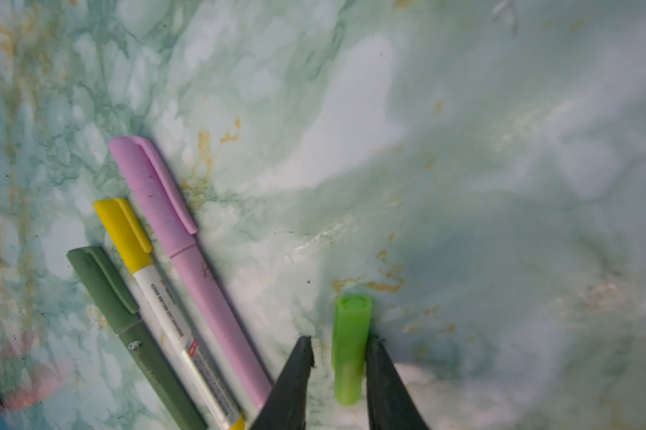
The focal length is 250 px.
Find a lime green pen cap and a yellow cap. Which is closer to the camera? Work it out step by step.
Lime green pen cap: pixel (352, 319), depth ≈ 8.6 cm
Yellow cap: pixel (114, 210), depth ≈ 13.1 cm
Depths: 8.6 < 13.1
Closer: lime green pen cap
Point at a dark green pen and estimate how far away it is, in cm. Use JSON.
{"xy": [91, 263], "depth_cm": 15.2}
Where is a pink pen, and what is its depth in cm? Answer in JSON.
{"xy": [138, 159], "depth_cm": 11.2}
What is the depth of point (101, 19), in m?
0.115
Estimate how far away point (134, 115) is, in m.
0.120
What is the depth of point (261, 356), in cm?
12.2
